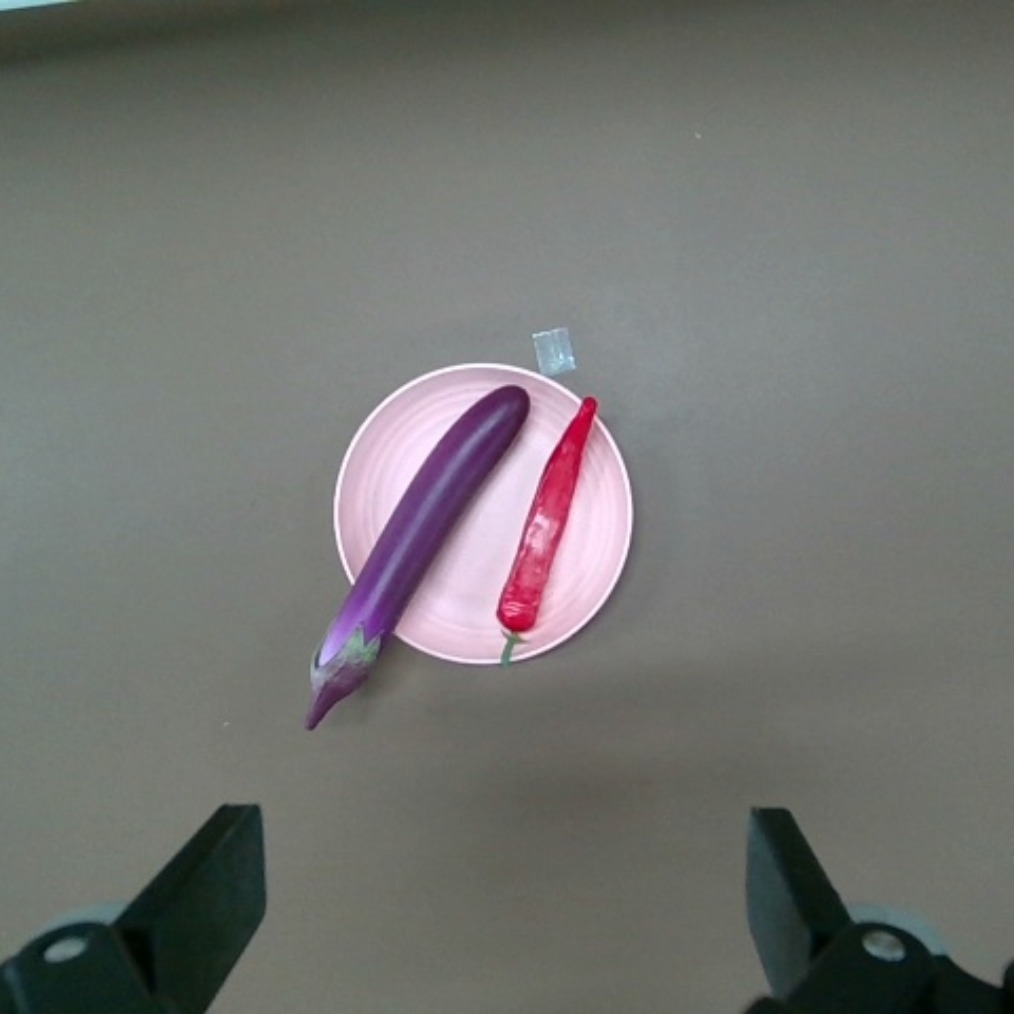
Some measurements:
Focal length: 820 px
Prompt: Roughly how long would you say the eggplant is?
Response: Looks like 236 mm.

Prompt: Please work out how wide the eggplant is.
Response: Roughly 34 mm.

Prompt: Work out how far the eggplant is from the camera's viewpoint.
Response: The camera is 519 mm from the eggplant.

